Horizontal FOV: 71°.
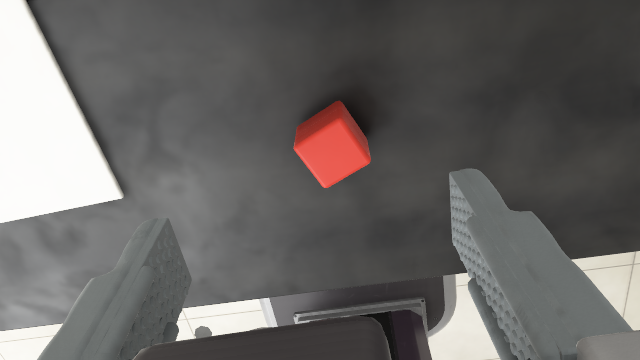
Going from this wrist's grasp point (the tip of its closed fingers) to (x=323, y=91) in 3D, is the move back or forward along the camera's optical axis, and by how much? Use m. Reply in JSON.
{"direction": "forward", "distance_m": 0.038}

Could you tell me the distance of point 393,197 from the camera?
0.724 feet

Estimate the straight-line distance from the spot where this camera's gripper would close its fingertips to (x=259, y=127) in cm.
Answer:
6.7

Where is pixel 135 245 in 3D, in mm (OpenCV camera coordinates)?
(-57, 20, 139)

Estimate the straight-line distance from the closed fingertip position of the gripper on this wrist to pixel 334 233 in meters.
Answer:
0.075

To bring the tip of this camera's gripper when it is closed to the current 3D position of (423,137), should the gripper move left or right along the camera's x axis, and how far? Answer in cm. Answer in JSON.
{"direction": "right", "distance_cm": 4.9}

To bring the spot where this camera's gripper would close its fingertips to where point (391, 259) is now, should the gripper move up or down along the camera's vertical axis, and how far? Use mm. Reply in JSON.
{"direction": "down", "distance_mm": 25}

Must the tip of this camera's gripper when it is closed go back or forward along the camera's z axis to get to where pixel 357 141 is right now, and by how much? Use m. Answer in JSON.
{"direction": "forward", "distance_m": 0.024}

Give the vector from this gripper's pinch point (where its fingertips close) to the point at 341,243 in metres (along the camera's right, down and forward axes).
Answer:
(0.013, 0.016, 0.077)

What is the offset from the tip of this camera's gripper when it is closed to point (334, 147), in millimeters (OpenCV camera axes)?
(8, -30, 25)

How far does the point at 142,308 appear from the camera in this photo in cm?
12.6

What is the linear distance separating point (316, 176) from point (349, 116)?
0.030m

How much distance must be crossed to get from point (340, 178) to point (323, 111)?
1.20 inches

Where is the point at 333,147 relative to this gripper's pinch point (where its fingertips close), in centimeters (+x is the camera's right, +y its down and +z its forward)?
(0.8, -3.0, 2.5)

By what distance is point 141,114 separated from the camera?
0.202 meters

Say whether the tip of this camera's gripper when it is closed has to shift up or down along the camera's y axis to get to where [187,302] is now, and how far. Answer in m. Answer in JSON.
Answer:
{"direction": "down", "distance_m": 0.052}

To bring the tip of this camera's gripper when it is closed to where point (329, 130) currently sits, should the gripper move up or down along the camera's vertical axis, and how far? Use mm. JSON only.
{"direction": "up", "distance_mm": 36}

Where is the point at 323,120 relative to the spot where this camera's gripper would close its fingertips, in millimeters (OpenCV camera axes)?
(4, -41, 28)

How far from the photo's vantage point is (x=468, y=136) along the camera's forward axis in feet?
0.672

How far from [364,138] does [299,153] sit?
32mm
